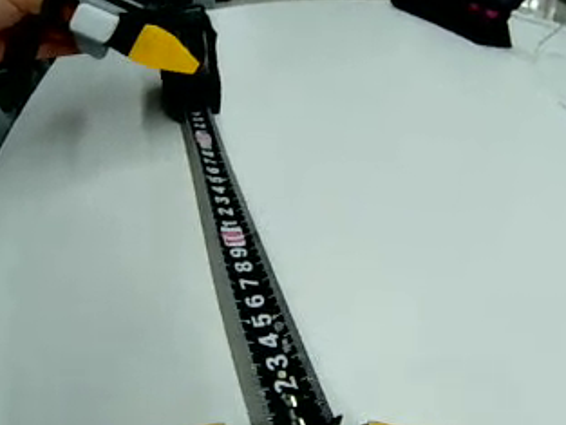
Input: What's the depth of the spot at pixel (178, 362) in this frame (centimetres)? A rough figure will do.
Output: 15 centimetres
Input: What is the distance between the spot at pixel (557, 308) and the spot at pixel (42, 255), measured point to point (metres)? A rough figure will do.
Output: 0.28 metres
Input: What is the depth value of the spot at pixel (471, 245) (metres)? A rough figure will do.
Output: 0.18 metres
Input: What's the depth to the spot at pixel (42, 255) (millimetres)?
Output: 191 millimetres
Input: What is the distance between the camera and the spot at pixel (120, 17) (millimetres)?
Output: 217 millimetres
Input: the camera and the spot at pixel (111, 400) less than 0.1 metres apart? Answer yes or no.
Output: No
